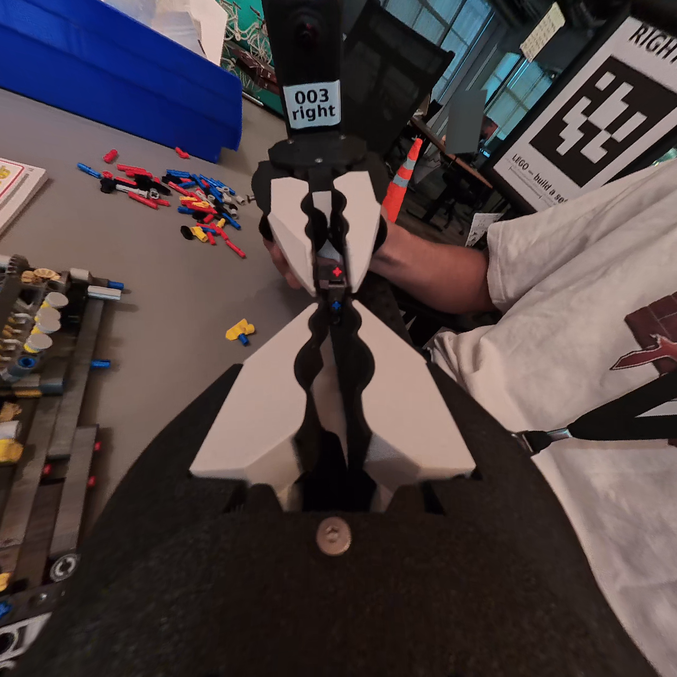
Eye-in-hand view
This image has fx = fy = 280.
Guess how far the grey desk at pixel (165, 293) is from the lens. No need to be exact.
22 cm
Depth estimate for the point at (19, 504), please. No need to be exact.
11 cm
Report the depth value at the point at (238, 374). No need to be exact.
9 cm
